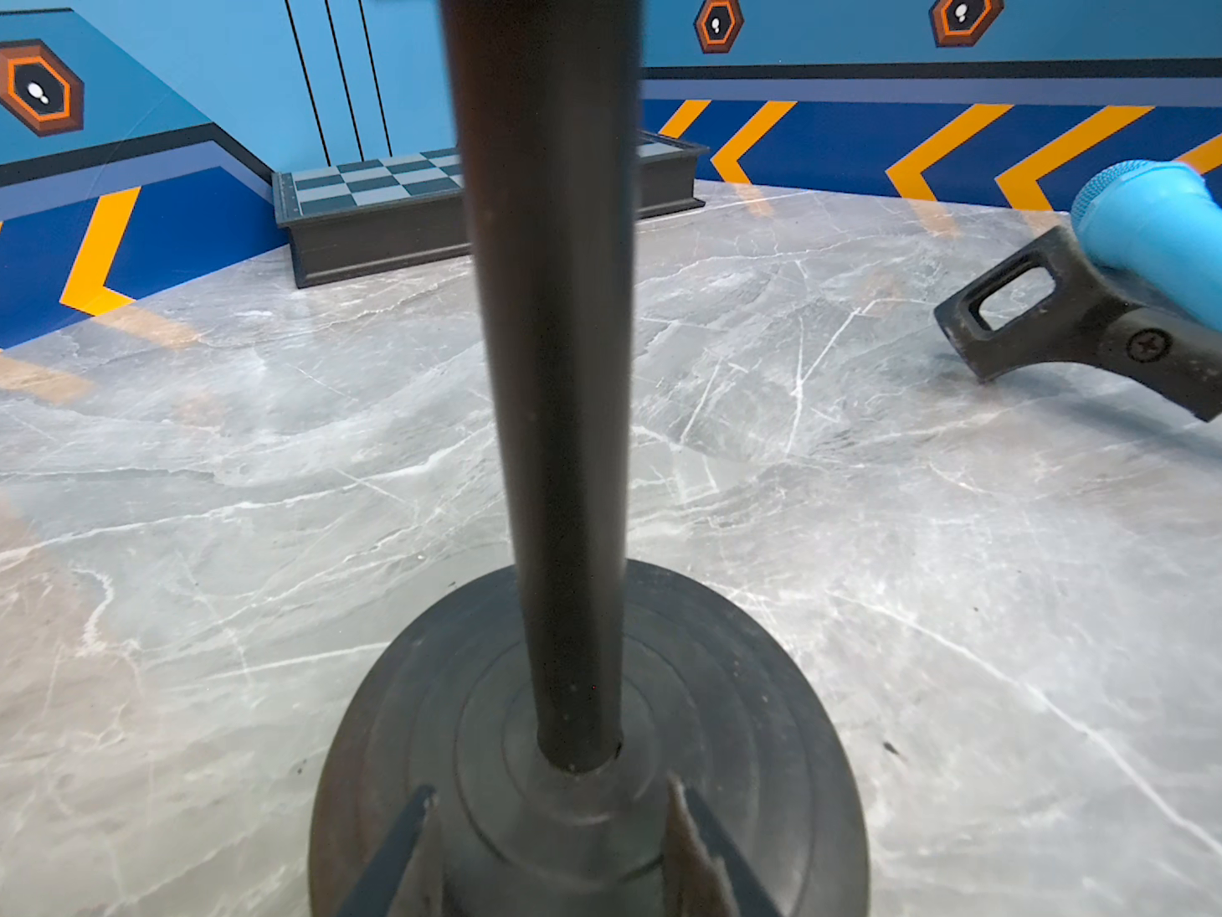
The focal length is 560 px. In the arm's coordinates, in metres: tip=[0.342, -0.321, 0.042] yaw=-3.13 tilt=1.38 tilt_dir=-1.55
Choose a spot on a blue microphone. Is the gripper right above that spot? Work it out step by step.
Blue microphone: pixel (1204, 261)
Where the gripper would land: (557, 811)
Offset right in the image ≈ 0.293 m
Offset up in the image ≈ 0.214 m
Image right, in the arm's axes = (cos(yaw), sin(yaw)) = (cos(-3.13), sin(-3.13)) = (-1.000, -0.012)
Image up, in the arm's axes = (-sin(yaw), cos(yaw)) = (0.012, -1.000)
Move = offset right × image right + offset up × image up = 0.293 × (-1.000, -0.012) + 0.214 × (0.012, -1.000) = (-0.290, -0.218) m
Target = tip + move = (0.342, -0.321) + (-0.290, -0.218) = (0.052, -0.539) m
Length of the move = √((-0.290)² + (-0.218)²) = 0.363 m
Lined up (within 0.02 m)? 0.363 ≥ 0.02, so no
